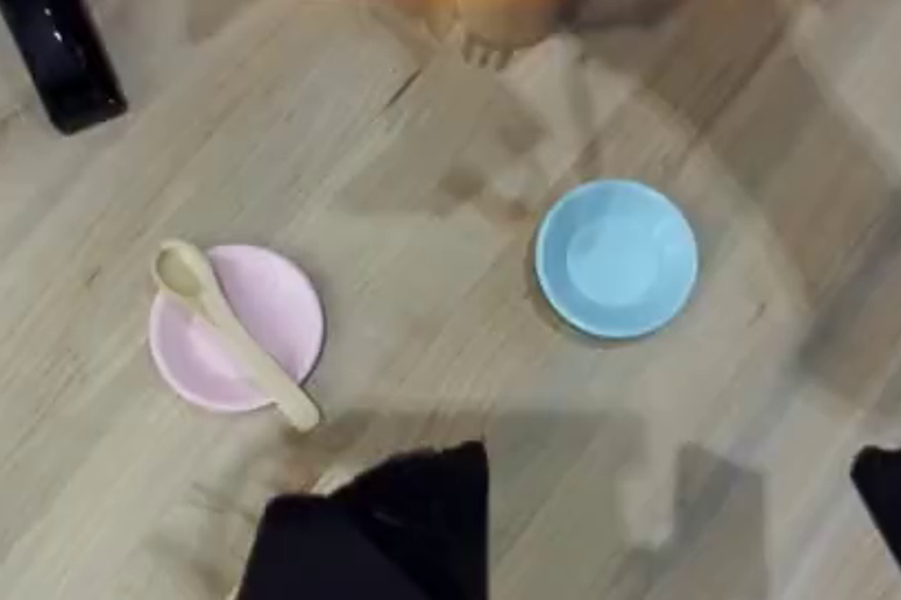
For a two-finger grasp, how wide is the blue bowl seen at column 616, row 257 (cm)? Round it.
8cm
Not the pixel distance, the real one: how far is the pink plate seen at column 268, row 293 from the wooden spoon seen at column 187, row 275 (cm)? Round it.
4cm
